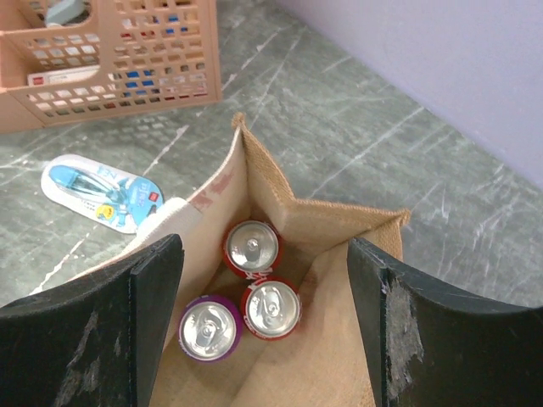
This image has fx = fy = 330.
how far away is pixel 415,293 from the camera in this shot
[centimetres]
=> About 8.2 centimeters.
Could you estimate how far pixel 287,331 is from the camera in centimetres?
=> About 32.9 centimeters from the camera.
How distant is pixel 426,254 from pixel 310,185 in centimetres?
=> My estimate is 20.0 centimeters.
Tell me the distance between pixel 287,331 and pixel 8,169. [centimetres]
=> approx 43.3 centimeters
checking depth order, pixel 426,254 or pixel 385,300 nearer the camera?
=> Pretty sure it's pixel 385,300.
Is pixel 8,169 nearer the camera than pixel 199,207, or is it the reverse?
=> Pixel 199,207 is closer to the camera.
